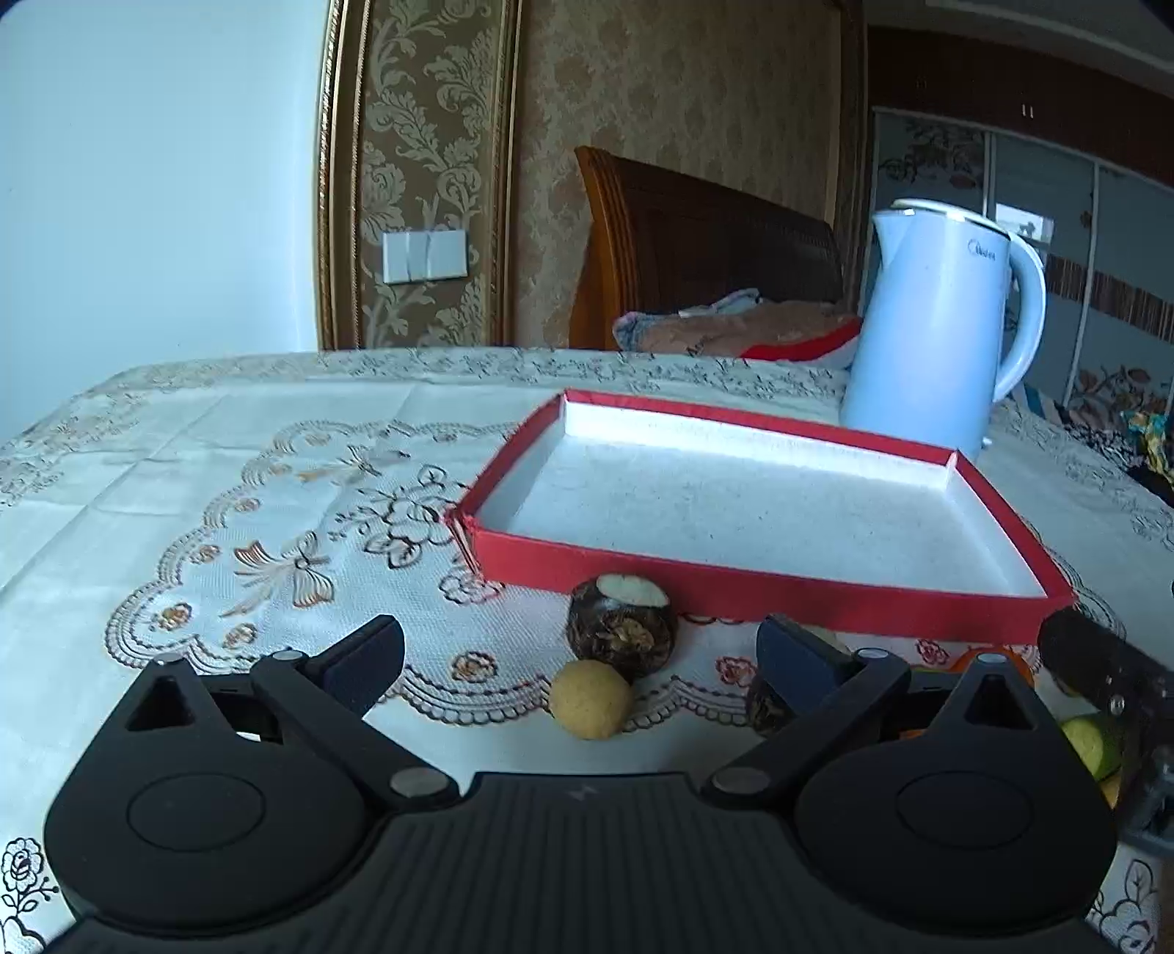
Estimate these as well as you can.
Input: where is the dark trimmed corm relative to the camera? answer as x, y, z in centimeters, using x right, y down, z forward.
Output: (1.4, 4.7, 19.1)
